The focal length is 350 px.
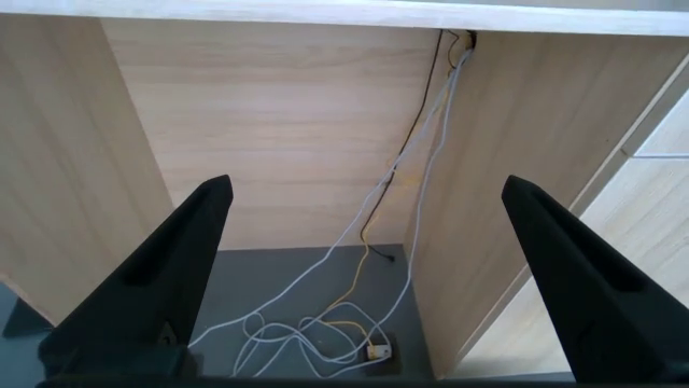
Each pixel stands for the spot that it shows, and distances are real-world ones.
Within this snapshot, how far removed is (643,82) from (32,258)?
0.851 metres

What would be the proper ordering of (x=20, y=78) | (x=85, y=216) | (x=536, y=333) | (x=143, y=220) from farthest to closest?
(x=143, y=220), (x=536, y=333), (x=85, y=216), (x=20, y=78)

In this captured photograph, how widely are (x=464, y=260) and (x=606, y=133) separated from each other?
45.6 centimetres

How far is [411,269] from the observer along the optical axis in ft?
4.047

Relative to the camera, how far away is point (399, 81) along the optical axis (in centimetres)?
87.2

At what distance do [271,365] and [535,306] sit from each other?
74.1 centimetres

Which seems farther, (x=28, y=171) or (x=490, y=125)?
(x=490, y=125)

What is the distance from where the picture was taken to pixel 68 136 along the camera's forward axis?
62.7 cm

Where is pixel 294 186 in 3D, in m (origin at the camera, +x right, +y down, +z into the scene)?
(-0.151, -0.061, 1.089)

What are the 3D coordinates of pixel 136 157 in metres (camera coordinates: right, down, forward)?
(-0.495, -0.119, 0.855)

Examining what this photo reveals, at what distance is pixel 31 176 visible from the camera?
54.6 cm

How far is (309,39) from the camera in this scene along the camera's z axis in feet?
2.573

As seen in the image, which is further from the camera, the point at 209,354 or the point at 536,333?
the point at 209,354

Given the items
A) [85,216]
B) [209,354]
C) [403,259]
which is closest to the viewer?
[85,216]

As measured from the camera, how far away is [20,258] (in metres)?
0.530

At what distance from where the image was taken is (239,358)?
106.7cm

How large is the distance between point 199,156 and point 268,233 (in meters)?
0.365

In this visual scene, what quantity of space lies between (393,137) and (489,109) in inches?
12.39

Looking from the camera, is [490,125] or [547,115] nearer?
[547,115]

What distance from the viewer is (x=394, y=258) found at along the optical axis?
1.282 meters

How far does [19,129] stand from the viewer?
0.526 metres

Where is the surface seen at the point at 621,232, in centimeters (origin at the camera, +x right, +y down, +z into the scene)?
(39.7, 3.4, 51.8)

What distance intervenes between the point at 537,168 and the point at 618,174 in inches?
5.93
